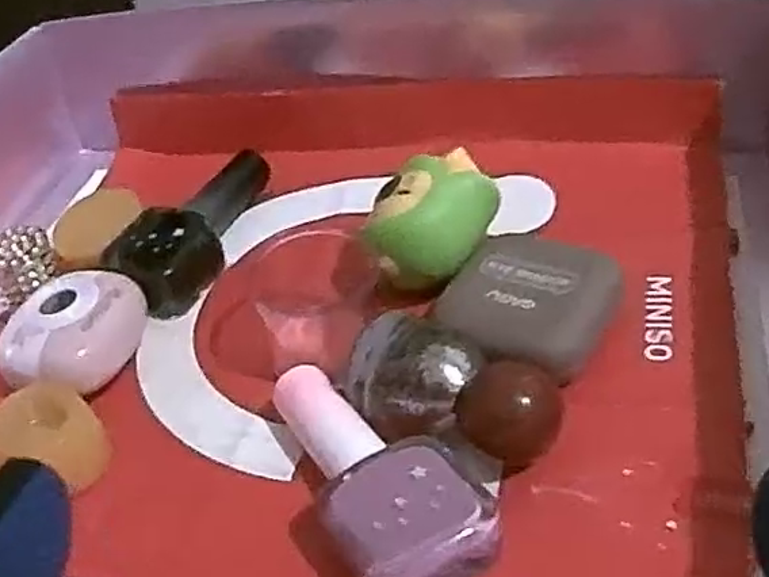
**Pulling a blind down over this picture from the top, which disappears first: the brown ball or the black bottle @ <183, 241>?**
The black bottle.

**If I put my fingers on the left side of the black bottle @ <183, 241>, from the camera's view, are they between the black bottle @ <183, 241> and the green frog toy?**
No.

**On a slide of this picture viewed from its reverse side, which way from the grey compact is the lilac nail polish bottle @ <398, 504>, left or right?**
Right.

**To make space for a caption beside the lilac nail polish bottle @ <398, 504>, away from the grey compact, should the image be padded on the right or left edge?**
Left.

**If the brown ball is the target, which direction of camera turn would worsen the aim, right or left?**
Left.

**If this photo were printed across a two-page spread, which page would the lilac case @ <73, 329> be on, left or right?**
Left.

